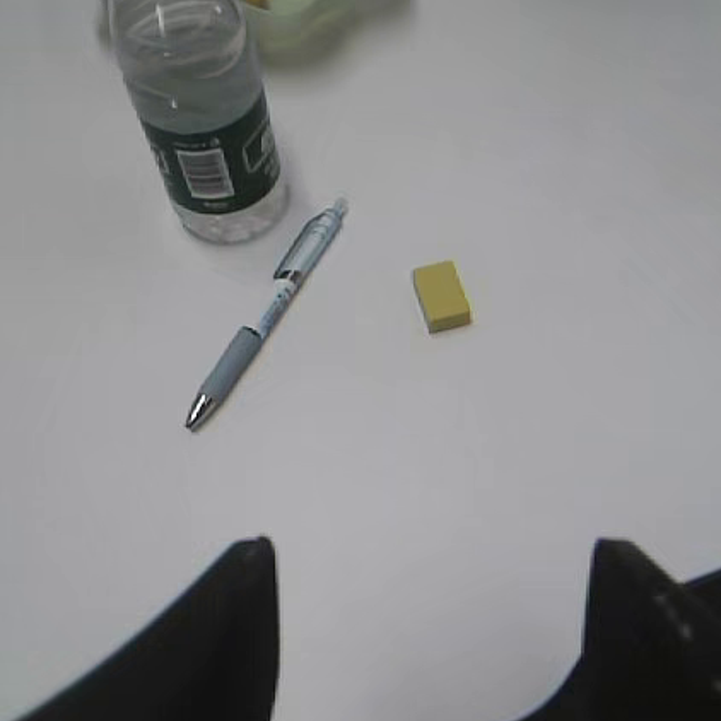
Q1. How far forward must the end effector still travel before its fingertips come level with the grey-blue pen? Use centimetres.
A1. roughly 28.8 cm

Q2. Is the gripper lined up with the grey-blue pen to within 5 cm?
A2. no

